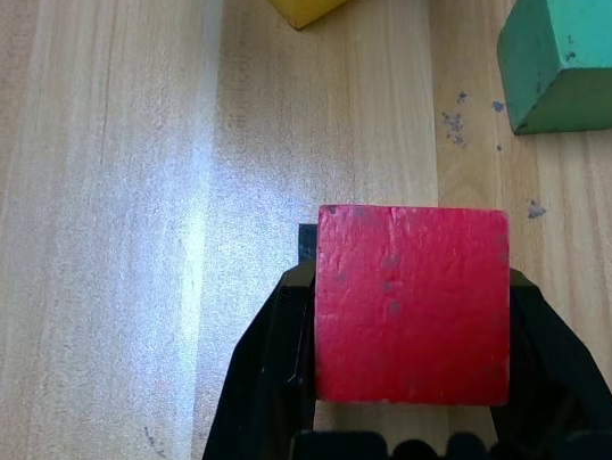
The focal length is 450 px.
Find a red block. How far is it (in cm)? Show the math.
Location: (413, 323)
Edge pixels: (410, 402), (415, 208)
Apparent size = √((415 - 410)² + (402 - 208)²) = 194 px
True size ≈ 4.2 cm
Distance = focal length · true size / apparent size = 450 · 4.2 / 194 = 9.7 cm
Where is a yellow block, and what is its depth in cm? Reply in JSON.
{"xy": [302, 1], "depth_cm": 16.7}
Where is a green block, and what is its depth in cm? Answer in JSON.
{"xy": [587, 47], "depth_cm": 13.5}
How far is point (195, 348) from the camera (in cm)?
14.7
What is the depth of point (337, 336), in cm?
9.6
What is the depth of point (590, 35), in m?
0.136
